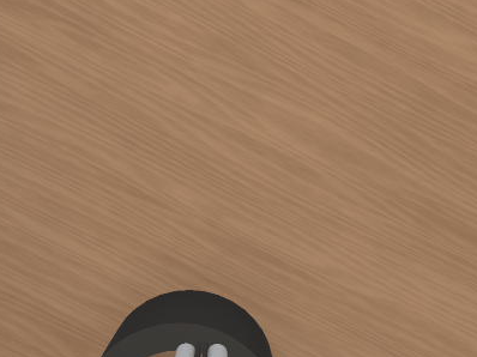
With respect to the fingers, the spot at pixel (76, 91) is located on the left.
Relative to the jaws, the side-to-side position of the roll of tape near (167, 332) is two centimetres to the left.
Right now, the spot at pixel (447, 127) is nineteen centimetres from the gripper tips.
